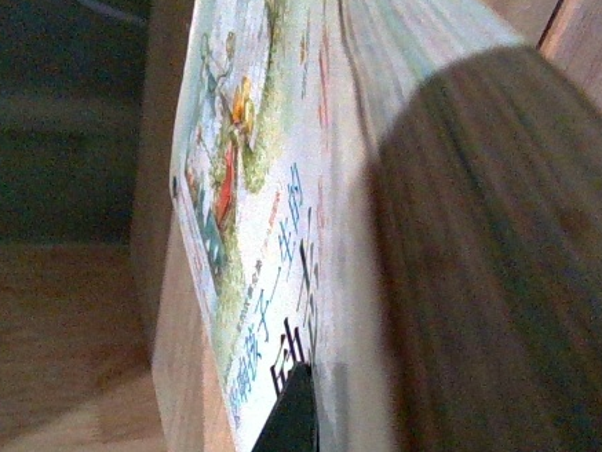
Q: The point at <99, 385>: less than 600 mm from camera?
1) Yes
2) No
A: 1)
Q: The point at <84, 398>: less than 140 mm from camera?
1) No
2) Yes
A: 1)
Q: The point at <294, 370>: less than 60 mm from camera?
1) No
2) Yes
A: 1)
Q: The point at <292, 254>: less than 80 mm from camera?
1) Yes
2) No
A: 2)
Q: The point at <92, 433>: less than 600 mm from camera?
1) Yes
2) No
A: 1)
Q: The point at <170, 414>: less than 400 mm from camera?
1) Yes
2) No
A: 1)
